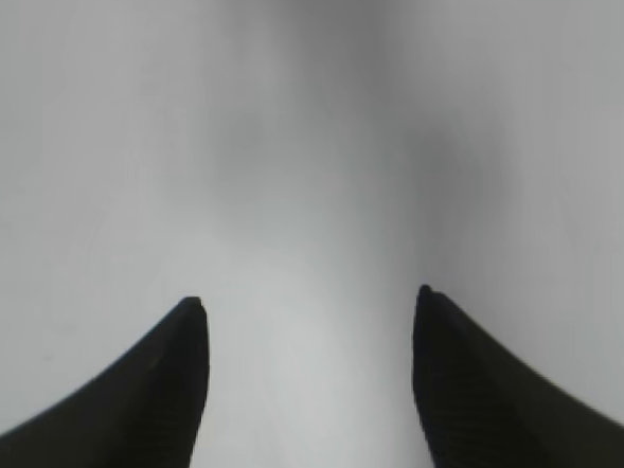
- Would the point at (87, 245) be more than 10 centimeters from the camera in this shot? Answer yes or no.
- Yes.
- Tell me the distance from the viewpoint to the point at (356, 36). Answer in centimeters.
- 23.5 centimeters.
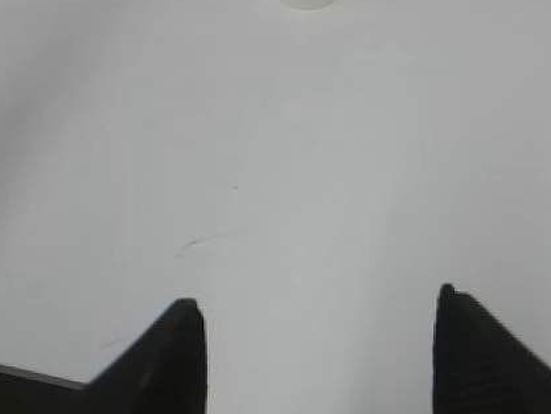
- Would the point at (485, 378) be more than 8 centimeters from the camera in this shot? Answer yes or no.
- Yes.
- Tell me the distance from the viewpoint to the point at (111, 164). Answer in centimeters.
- 44.0 centimeters.
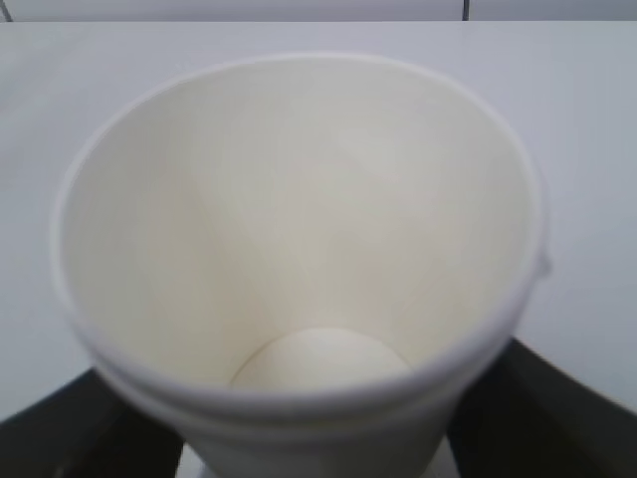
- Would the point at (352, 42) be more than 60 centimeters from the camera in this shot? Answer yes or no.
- No.
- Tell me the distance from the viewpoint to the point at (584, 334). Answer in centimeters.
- 14.9 centimeters.
